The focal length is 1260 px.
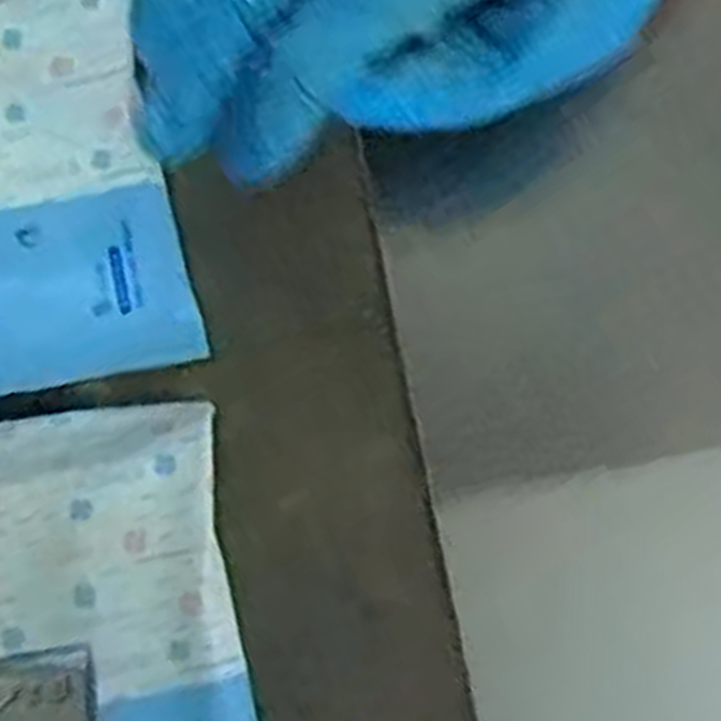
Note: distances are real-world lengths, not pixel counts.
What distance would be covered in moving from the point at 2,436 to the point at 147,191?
0.082 m

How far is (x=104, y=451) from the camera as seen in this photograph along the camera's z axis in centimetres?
35.1

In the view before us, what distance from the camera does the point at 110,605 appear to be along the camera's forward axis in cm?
33.9

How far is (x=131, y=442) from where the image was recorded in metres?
0.354

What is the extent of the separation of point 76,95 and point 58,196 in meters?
0.031

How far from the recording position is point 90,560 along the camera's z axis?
341 mm

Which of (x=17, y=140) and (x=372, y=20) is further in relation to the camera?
(x=17, y=140)

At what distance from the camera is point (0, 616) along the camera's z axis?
1.107ft

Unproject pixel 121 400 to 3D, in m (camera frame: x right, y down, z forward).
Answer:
(-0.069, 0.012, 0.362)

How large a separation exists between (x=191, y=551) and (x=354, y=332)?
80 millimetres

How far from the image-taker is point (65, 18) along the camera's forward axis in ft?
1.236

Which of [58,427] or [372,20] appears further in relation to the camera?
[58,427]

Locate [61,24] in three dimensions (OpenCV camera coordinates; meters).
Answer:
(-0.090, -0.101, 0.376)

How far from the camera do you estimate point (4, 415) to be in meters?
0.357

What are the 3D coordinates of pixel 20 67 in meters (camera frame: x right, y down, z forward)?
(-0.101, -0.087, 0.372)

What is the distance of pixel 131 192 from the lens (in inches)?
14.41

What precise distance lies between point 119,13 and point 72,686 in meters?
0.225

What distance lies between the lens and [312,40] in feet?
1.040

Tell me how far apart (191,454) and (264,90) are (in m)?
0.102

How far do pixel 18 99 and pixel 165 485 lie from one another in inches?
4.85
